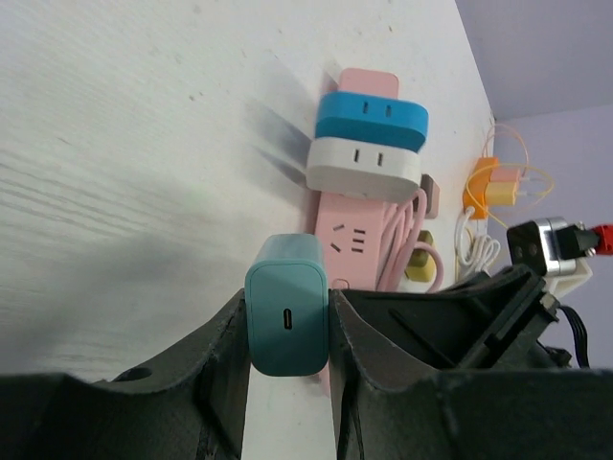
Find the true width of the blue plug block at column 348, row 115. In centimeters, please.

Approximately 2.5 cm.

In the actual world, the blue plug block at column 348, row 115 is how far from the white plug at column 350, row 168 (centimeters)?

Approximately 2.8 cm.

Give me the depth of the blue plug block at column 348, row 115. In centimeters, please.

Approximately 20.2 cm.

What's the range from the camera to the white plug at column 350, row 168 (centimeters)?

Approximately 20.2 cm.

Along its longest axis, how long is the blue plug block at column 348, row 115 (centimeters)?

Approximately 6.0 cm.

